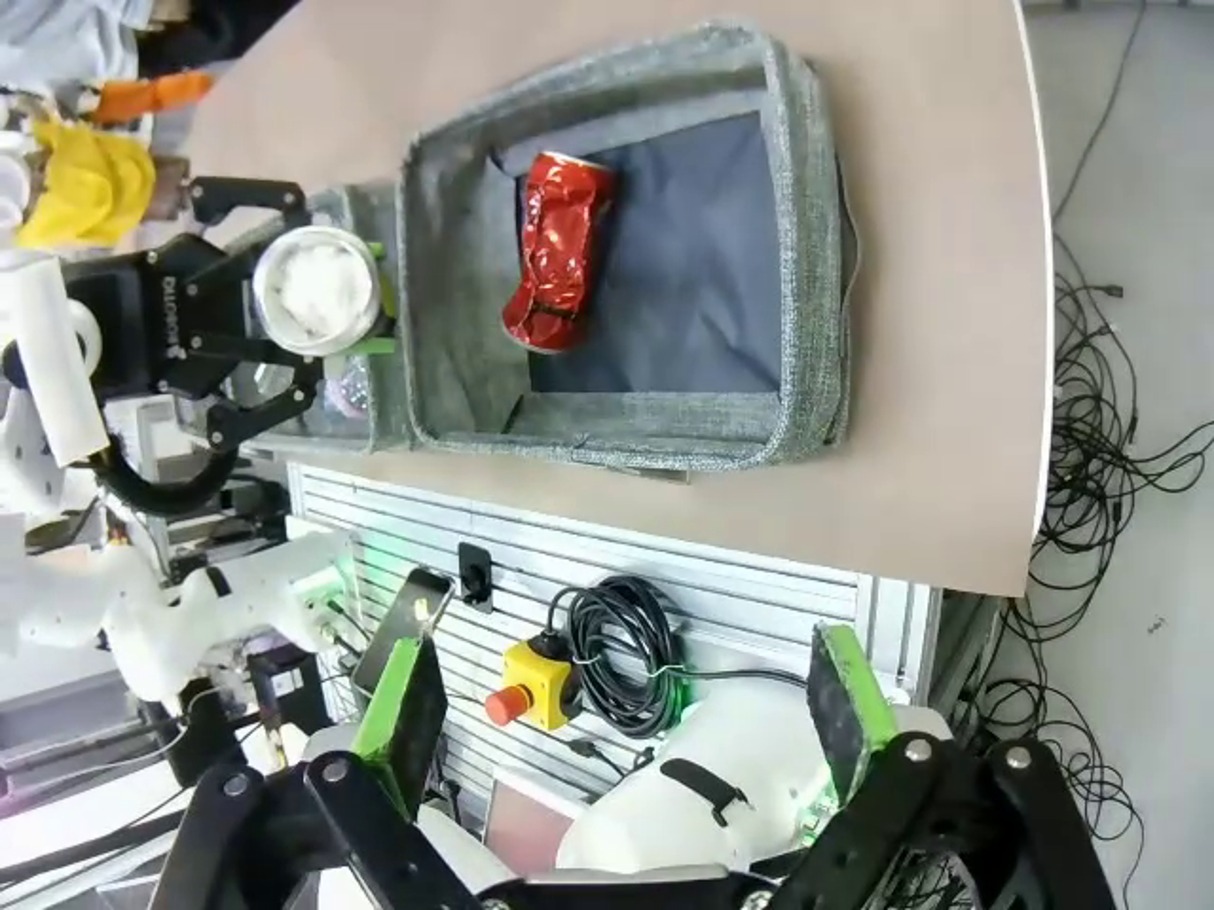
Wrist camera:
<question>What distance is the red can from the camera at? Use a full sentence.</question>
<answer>The scene depth at the red can is 41.8cm.</answer>
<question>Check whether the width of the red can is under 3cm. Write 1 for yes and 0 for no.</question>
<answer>0</answer>
